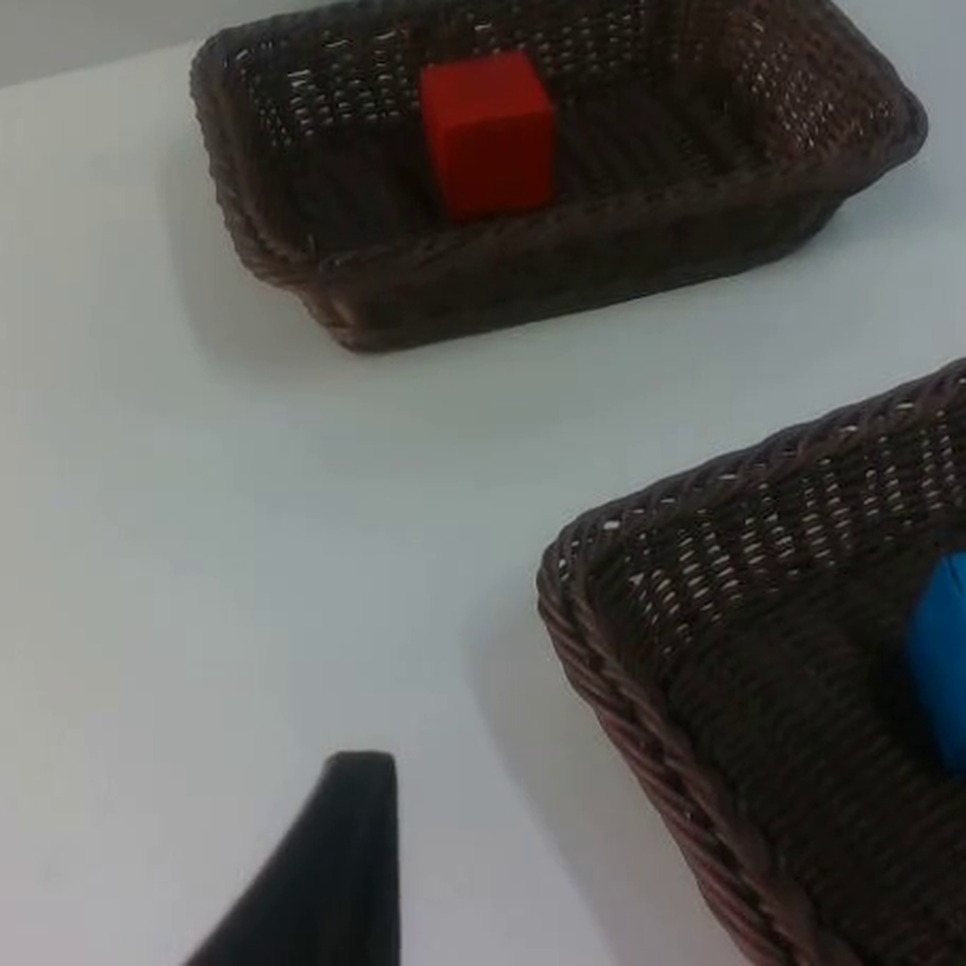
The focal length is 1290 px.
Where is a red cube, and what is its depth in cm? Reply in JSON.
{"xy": [488, 134], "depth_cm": 55.9}
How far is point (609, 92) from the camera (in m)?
0.66
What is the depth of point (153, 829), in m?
0.43
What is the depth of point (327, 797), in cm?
10.3
